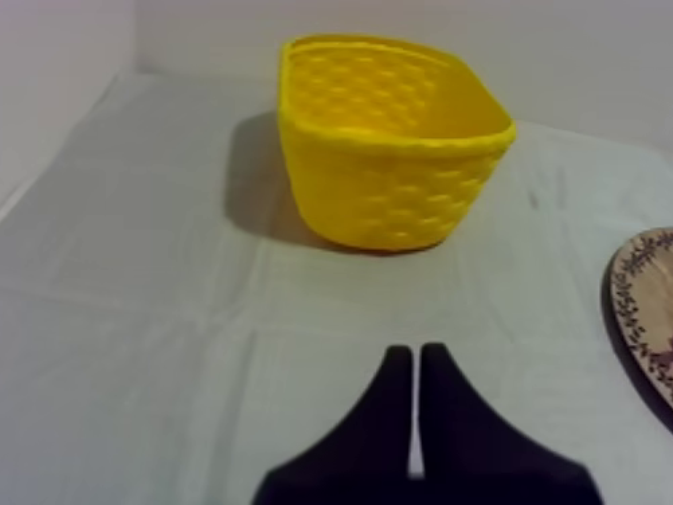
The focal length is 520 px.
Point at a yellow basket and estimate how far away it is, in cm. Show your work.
Pixel: (410, 177)
Edges: (281, 136), (504, 151)
Size in pixels = sqrt((504 - 281)**2 + (151 - 136)**2) = 224 px
Real size ~ 17.0 cm
Depth = focal length * real size / size in pixels = 520 * 17.0 / 224 = 39.5 cm
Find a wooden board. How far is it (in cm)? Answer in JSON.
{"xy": [664, 290], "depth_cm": 45.9}
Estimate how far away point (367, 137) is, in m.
0.348
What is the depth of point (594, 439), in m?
0.326
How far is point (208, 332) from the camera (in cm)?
34.2
